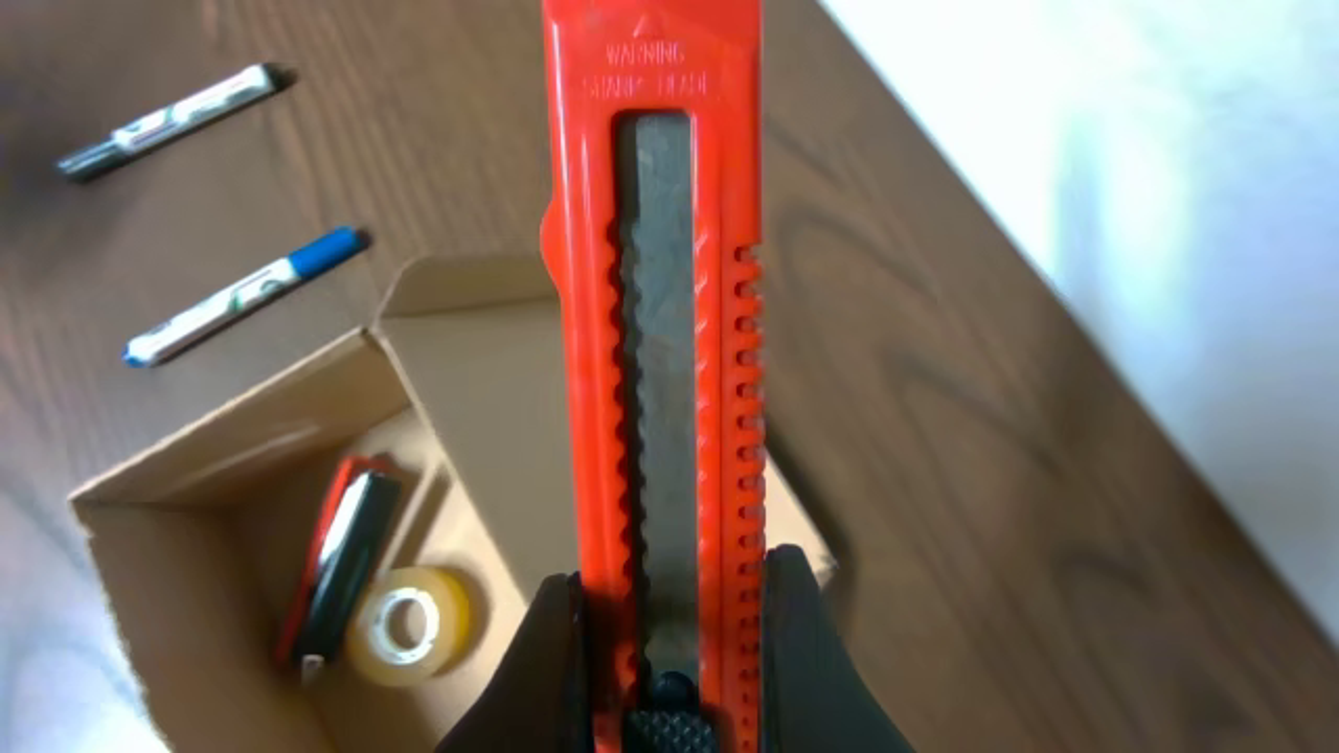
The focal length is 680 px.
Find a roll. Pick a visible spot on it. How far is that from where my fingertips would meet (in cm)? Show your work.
Where the fingertips would meet: at (662, 622), depth ~ 9.5 cm
Roll: at (398, 659), depth ~ 33.3 cm
Ahead = object depth - fingertip depth = 33.3 - 9.5 = 23.8 cm
Right of the fingertips ~ -13.1 cm
Down from the fingertips ~ 10.7 cm
Straight-line distance = sqrt(ahead**2 + right**2 + down**2) = sqrt(23.8**2 + (-13.1)**2 + 10.7**2) = 29.2 cm
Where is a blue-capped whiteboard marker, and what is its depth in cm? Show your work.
Position in the image: (258, 289)
Edge pixels: (127, 361), (361, 232)
Apparent size = sqrt((361 - 127)**2 + (361 - 232)**2) = 267 px
Actual size ~ 14.5 cm
Depth = focal length * actual size / apparent size = 680 * 14.5 / 267 = 36.9 cm
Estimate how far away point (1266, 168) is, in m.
0.247
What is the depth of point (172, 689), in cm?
26.4
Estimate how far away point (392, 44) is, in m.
0.440
